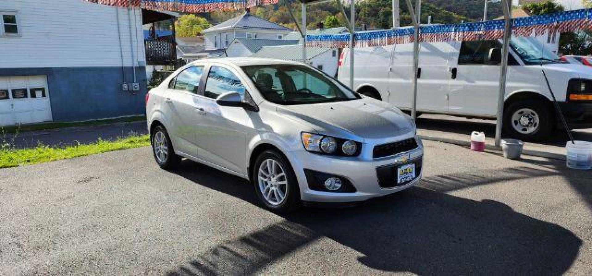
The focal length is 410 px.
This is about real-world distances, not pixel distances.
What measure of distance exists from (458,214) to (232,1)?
6597 millimetres

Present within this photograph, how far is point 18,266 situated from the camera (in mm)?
3352

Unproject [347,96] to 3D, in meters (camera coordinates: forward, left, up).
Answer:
(5.20, -0.65, 0.53)

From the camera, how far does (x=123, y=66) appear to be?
1767 centimetres

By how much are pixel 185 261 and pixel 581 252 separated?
10.8 ft

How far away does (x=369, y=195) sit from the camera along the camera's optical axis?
155 inches

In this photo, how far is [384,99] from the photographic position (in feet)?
32.1

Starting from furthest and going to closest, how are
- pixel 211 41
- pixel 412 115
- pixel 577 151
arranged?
pixel 211 41 → pixel 412 115 → pixel 577 151

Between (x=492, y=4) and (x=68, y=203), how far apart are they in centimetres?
5722

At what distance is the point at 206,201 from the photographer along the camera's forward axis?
474 centimetres

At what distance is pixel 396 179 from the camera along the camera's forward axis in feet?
13.3

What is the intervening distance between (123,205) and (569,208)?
492 centimetres

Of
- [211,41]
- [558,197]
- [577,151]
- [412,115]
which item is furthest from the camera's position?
[211,41]

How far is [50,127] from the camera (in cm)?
1409

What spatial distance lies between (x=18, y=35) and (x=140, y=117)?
16.9ft

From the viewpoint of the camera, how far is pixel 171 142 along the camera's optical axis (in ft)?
19.1

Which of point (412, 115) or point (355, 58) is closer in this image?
point (412, 115)

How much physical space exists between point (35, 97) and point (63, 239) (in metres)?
14.8

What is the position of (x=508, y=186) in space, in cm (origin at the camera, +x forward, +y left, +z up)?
(512, -267, -61)

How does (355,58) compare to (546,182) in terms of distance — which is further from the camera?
(355,58)

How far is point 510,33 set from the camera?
689cm

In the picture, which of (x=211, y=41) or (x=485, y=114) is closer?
(x=485, y=114)

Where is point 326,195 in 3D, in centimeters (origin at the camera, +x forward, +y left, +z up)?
(389, -29, -55)
